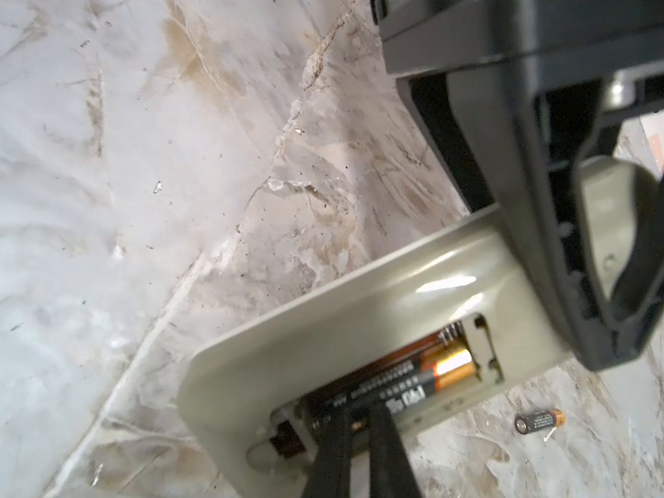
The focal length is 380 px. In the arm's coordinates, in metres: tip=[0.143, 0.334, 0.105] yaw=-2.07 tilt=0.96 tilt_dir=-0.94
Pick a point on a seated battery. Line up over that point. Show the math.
Seated battery: at (413, 380)
Spot straight below the gripper: (249, 402)
Gap right in the image: about 0.009 m
Gap up in the image: about 0.010 m
Image right, in the arm's axes = (cos(yaw), sin(yaw)) = (cos(-2.07), sin(-2.07)) = (-0.479, -0.878)
Image up, in the arm's axes = (-sin(yaw), cos(yaw)) = (0.878, -0.479)
Move = gap right * image right + gap up * image up = 0.009 * (-0.479, -0.878) + 0.010 * (0.878, -0.479) = (0.004, -0.013) m
Goal = tip + move = (0.143, 0.334) + (0.004, -0.013) = (0.147, 0.321) m
Distance to move = sqrt(0.004^2 + (-0.013)^2) = 0.014 m
Lined up before moving (within 0.02 m)? 0.014 < 0.02, so yes
